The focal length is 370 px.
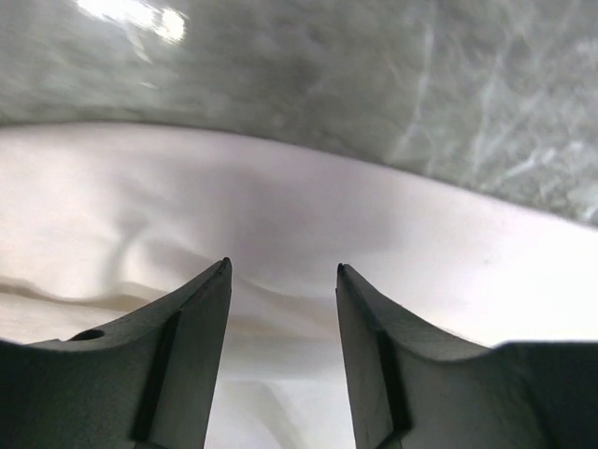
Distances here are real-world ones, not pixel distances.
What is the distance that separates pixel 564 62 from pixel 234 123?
146 mm

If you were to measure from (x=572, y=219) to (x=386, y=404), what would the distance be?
19.1 centimetres

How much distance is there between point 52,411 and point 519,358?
56mm

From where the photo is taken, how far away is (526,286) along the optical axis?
21.0 cm

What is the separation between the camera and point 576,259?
0.686 feet

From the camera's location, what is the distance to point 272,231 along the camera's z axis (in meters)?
0.167

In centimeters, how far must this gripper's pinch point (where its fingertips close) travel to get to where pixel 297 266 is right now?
2.7

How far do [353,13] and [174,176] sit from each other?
9.4 centimetres

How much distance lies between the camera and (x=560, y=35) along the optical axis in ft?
0.503

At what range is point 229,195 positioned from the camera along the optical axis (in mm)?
157

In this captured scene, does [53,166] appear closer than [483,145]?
Yes

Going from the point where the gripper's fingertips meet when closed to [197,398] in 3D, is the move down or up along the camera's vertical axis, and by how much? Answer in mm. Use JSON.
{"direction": "down", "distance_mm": 31}

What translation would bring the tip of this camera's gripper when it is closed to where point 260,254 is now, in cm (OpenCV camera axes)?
(-1.1, -0.5, 2.1)

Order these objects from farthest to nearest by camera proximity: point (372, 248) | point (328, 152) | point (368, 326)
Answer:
point (372, 248) → point (328, 152) → point (368, 326)

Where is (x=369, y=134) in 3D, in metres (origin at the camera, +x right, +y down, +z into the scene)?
(0.031, -0.040, 0.157)

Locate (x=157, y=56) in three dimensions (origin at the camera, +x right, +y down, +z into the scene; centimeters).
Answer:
(-5.0, -6.1, 13.0)

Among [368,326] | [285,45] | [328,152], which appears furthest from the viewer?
[328,152]

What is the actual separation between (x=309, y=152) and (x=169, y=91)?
0.060 meters

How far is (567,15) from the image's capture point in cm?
15.0

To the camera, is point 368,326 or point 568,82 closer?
point 368,326

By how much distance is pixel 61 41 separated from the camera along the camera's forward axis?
0.405 feet

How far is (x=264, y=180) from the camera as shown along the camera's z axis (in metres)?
0.157

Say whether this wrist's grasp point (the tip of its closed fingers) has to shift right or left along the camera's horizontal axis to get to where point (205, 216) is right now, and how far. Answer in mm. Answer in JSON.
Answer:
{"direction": "left", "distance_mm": 34}

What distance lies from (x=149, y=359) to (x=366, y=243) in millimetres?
127

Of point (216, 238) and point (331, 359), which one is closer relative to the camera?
point (216, 238)

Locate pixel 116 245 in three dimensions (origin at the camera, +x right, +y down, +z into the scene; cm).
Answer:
(-7.7, 0.8, 15.4)

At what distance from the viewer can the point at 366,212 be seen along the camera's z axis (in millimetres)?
173
